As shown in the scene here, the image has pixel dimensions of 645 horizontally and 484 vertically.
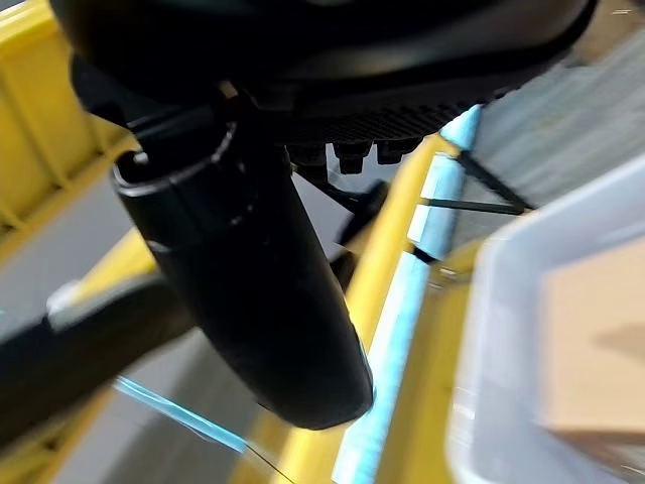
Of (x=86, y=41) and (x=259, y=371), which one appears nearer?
(x=86, y=41)

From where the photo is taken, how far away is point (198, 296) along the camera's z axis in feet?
0.231

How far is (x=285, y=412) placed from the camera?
3.92 inches

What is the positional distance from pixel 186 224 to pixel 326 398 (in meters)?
0.071

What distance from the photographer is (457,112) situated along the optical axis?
6.1 centimetres

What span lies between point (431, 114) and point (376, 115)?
0.011 m

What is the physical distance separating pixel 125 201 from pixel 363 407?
10.0 cm

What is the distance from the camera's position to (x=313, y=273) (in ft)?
0.258

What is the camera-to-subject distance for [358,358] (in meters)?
0.103

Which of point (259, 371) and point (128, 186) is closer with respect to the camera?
point (128, 186)

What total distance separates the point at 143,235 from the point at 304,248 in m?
0.035

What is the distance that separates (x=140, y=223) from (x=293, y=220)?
0.032m

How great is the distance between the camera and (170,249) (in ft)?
0.210

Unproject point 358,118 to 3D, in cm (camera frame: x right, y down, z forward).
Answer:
(0.8, -2.8, 6.4)

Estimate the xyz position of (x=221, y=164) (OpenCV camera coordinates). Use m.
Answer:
(-0.019, -0.016, 0.059)

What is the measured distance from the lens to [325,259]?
0.285 feet

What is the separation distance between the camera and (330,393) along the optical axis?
0.322 ft

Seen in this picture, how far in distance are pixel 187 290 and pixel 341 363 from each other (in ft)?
0.168

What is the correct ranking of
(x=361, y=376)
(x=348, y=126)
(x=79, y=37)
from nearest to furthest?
(x=79, y=37) < (x=348, y=126) < (x=361, y=376)

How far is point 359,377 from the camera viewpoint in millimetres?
105

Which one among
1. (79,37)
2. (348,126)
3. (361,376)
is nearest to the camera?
(79,37)

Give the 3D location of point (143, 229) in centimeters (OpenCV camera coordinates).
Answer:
(-3.7, -0.4, 6.4)
